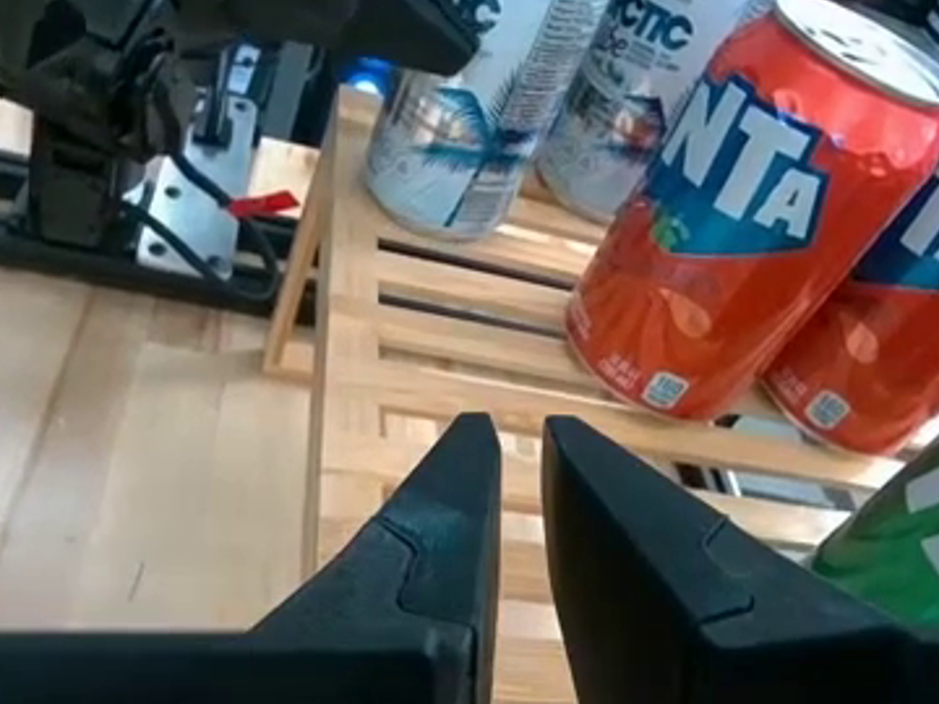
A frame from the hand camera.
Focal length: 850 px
Q1. Please report the distance between the lens and the red can seen at column 802, row 152. (Unit: inches) No need to be exact. Leave out the unit.
A1. 8

Q2. What's the actual width across the red can seen at column 802, row 152 in inches? No need to be exact. Leave out the unit.
A2. 2

Q3. Tell me the actual length of the red can seen at column 802, row 152. (Unit: inches) No need to be exact. Leave out the unit.
A3. 5

